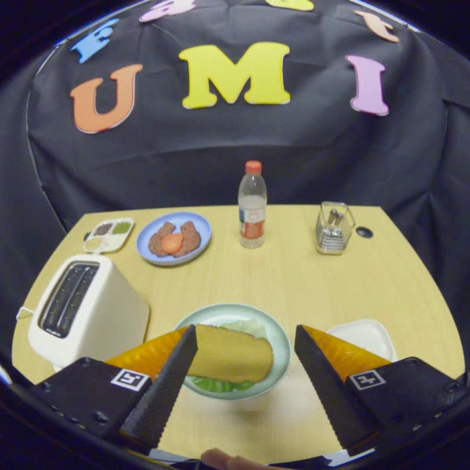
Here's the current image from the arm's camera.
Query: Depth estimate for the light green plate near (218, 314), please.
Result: approximately 13.9in
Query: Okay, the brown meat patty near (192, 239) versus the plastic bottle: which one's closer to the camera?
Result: the plastic bottle
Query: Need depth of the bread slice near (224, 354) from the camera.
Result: approximately 10.0in
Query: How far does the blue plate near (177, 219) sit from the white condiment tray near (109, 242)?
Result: approximately 8.7in
